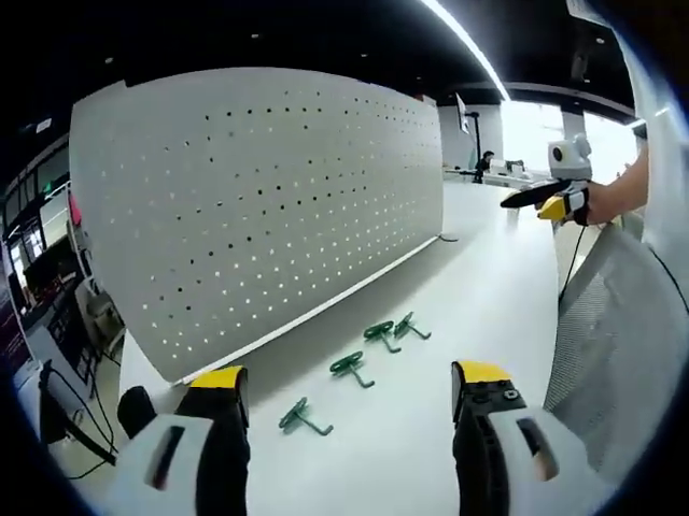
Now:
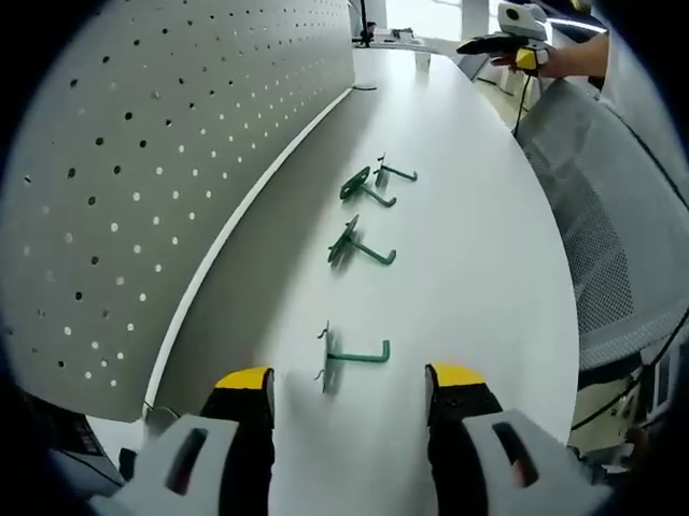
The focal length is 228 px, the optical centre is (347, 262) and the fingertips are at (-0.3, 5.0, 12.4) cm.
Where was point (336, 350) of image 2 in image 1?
[302, 414]
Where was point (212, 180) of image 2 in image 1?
[290, 293]
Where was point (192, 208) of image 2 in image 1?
[272, 303]
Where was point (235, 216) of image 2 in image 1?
[292, 323]
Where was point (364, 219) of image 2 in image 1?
[368, 356]
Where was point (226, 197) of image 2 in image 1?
[294, 308]
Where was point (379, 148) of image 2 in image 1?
[416, 306]
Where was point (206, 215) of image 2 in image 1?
[278, 312]
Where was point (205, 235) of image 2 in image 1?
[270, 324]
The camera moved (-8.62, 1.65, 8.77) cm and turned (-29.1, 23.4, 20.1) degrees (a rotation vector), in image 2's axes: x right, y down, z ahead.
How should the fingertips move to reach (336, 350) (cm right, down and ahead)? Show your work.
Match in image 1: (302, 414)
Lens distortion: too large to triangulate
Depth by eye ≈ 14.2 cm
Right of the camera ≈ -0.7 cm
Down from the camera ≈ 5.8 cm
From the fingertips = (right, down, depth) - fingertips = (-0.7, 5.8, 14.2) - (-0.3, 5.0, 12.4) = (-0.4, 0.8, 1.8) cm
Is that point where the fingertips would close? no
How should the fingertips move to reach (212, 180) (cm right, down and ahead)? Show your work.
Match in image 1: (290, 293)
Lens distortion: too large to triangulate
Depth by eye ≈ 16.6 cm
Right of the camera ≈ -11.9 cm
Down from the camera ≈ -7.2 cm
From the fingertips = (right, down, depth) - fingertips = (-11.9, -7.2, 16.6) - (-0.3, 5.0, 12.4) = (-11.6, -12.2, 4.2) cm
Is that point where the fingertips would close? no
